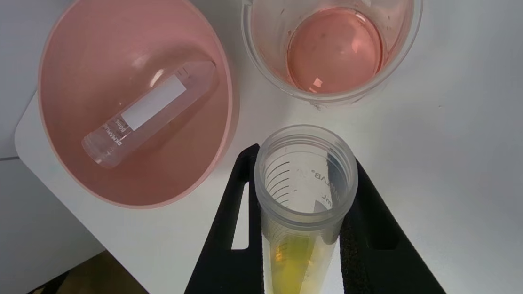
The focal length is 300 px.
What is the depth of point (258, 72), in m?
0.259
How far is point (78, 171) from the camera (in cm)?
22.3
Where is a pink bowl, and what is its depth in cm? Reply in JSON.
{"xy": [118, 39], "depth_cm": 23.5}
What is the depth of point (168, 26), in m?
0.227
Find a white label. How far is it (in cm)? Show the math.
Location: (169, 91)
Edges: (126, 123), (180, 81)
Size in the image = sqrt((180 - 126)**2 + (123 - 81)**2) = 68 px
Physical size ~ 5.0 cm
Distance = focal length * physical size / size in the image = 300 * 5.0 / 68 = 22.1 cm
